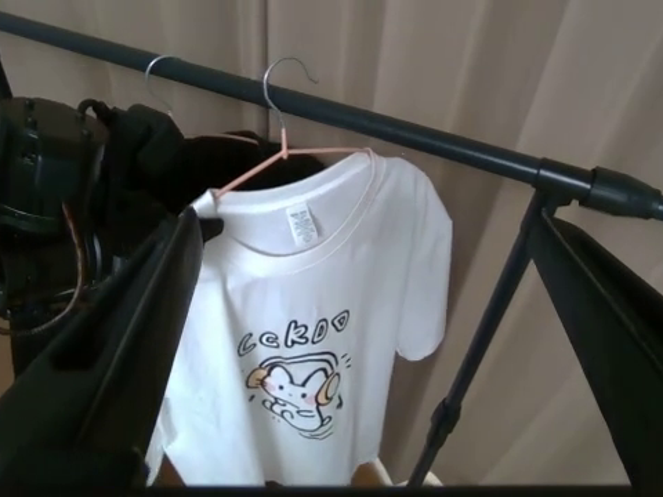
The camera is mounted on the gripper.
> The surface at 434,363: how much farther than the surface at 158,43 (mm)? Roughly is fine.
183
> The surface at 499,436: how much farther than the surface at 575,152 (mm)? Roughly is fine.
445
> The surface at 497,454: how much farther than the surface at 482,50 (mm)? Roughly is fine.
508
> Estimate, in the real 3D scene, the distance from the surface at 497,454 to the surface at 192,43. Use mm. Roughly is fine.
1104
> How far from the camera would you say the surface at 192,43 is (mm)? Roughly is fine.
743
